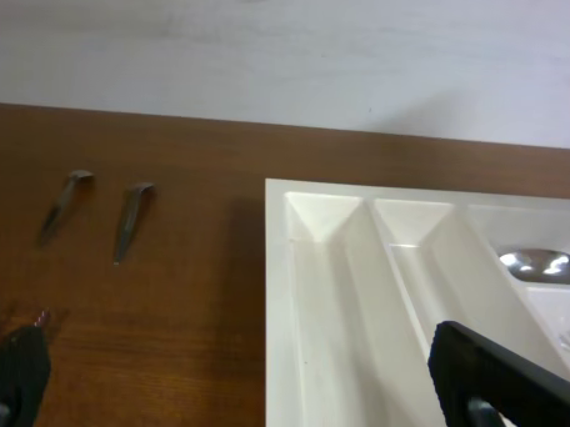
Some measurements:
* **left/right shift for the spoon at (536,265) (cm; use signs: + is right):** +26.9
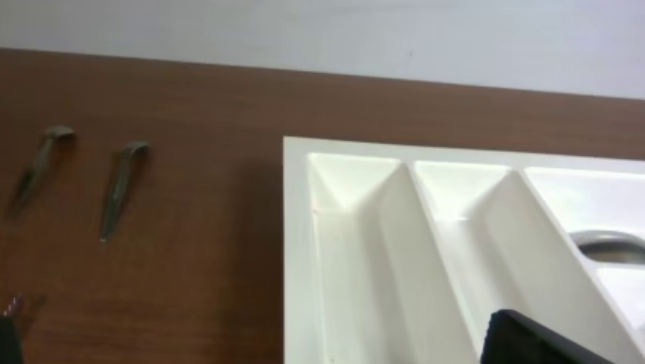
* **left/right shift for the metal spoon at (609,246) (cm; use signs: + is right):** +26.6
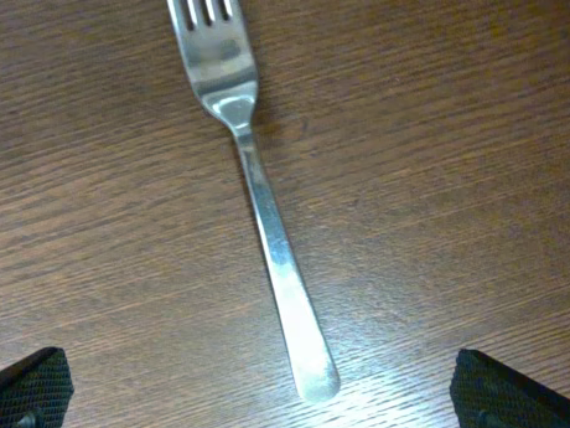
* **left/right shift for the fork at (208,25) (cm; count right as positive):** -1.8
